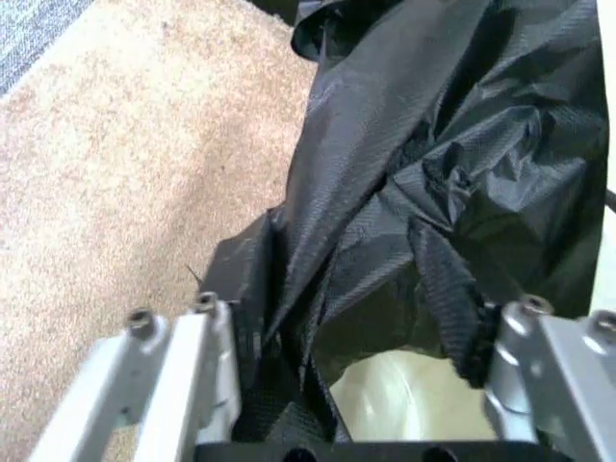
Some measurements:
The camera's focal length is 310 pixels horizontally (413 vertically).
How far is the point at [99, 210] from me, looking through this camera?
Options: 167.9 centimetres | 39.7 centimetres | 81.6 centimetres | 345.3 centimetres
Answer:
39.7 centimetres
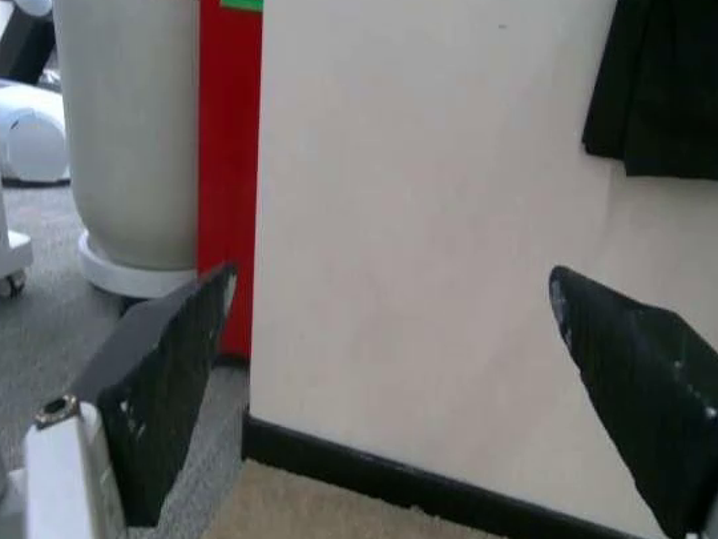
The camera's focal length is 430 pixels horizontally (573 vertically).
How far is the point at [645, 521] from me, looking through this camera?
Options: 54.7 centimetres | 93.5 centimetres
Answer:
54.7 centimetres
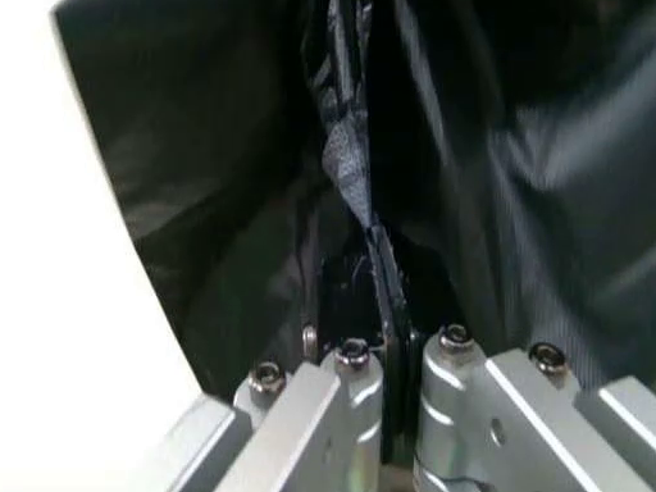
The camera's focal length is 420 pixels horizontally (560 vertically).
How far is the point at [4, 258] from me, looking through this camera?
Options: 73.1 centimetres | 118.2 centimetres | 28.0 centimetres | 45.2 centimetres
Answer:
28.0 centimetres
